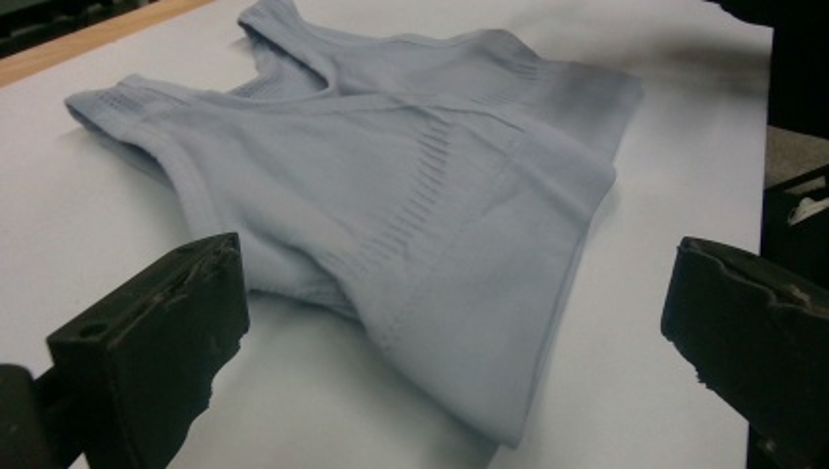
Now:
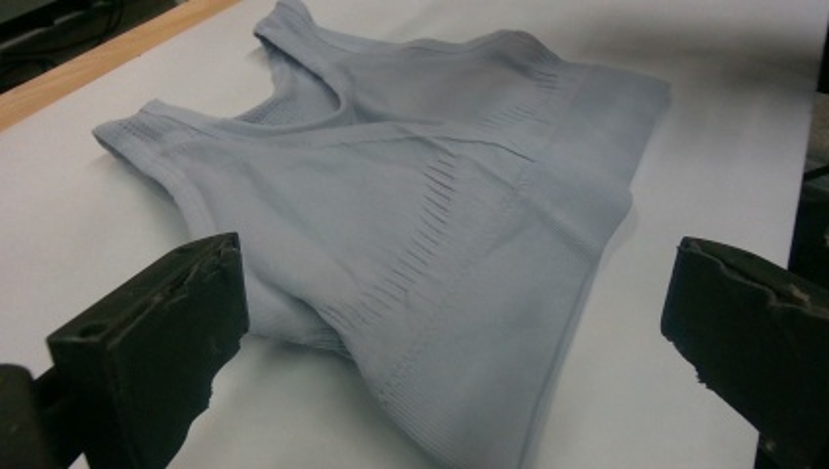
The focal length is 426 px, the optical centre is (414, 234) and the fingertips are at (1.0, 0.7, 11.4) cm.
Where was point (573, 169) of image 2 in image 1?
[561, 141]
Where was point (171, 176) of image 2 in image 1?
[153, 139]
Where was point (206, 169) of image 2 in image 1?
[192, 132]
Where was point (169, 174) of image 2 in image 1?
[151, 138]
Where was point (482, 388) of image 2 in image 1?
[486, 336]
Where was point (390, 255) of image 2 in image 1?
[386, 211]
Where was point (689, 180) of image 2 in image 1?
[666, 163]
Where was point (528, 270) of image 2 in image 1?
[523, 230]
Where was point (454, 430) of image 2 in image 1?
[460, 375]
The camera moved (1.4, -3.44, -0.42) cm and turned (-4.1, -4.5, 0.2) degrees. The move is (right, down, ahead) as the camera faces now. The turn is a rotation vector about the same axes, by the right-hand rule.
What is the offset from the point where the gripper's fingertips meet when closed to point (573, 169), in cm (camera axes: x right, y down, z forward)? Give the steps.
In image 1: (561, 141)
Lens distortion: small
Corrected for the turn = (561, 141) rotated by (4.1, 4.5, -0.2) degrees = (602, 104)
Disparity in y = 104 - 169 = -65 px
Pixels from centre = 104 - 234 = -130 px
Depth = (focal length · move down - pixels from centre · move ahead) / disparity = (426 · (-3.44) - (-130) · (-0.42)) / (-65) = (-1465.44 - 54.6) / (-65) = -1520.04 / (-65) = 23.4 cm
Right of the camera = (x - centre x) · depth / focal length = (573 - 414) · 23.4 / 426 = 8.7 cm
Down from the camera = (y - centre y) · depth / focal length = (169 - 234) · 23.4 / 426 = -3.6 cm
From the fingertips = (right, down, depth) - fingertips = (8.7, -3.6, 23.4) - (1.0, 0.7, 11.4) = (7.7, -4.3, 12.0) cm
Between the fingers? no
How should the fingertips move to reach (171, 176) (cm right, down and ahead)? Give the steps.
In image 1: (153, 139)
Lens distortion: small
Corrected for the turn = (153, 139) rotated by (4.1, 4.5, -0.2) degrees = (192, 112)
Disparity in y = 112 - 176 = -64 px
Pixels from centre = 112 - 234 = -122 px
Depth = (focal length · move down - pixels from centre · move ahead) / disparity = (426 · (-3.44) - (-122) · (-0.42)) / (-64) = (-1465.44 - 51.24) / (-64) = -1516.68 / (-64) = 23.7 cm
Right of the camera = (x - centre x) · depth / focal length = (171 - 414) · 23.7 / 426 = -13.5 cm
Down from the camera = (y - centre y) · depth / focal length = (176 - 234) · 23.7 / 426 = -3.2 cm
From the fingertips = (right, down, depth) - fingertips = (-13.5, -3.2, 23.7) - (1.0, 0.7, 11.4) = (-14.5, -3.9, 12.3) cm
Between the fingers? no
